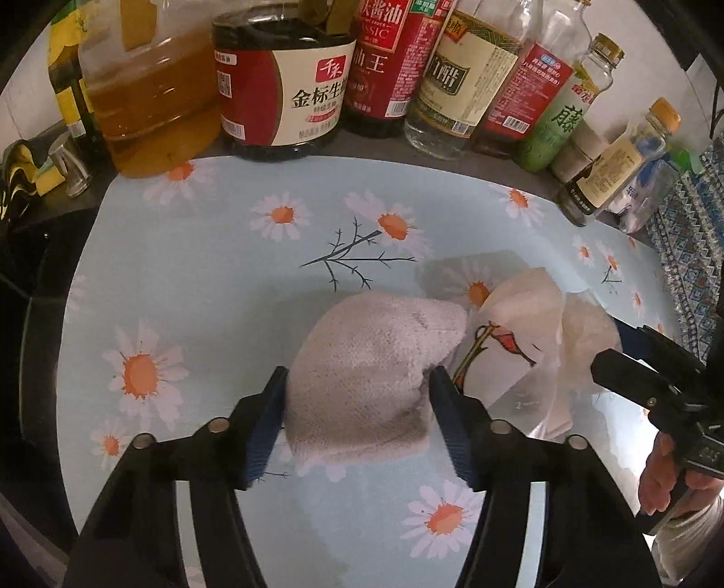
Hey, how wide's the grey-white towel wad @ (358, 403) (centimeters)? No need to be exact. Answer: Approximately 5 cm
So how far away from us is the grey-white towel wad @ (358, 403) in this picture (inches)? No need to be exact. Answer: Approximately 4 in
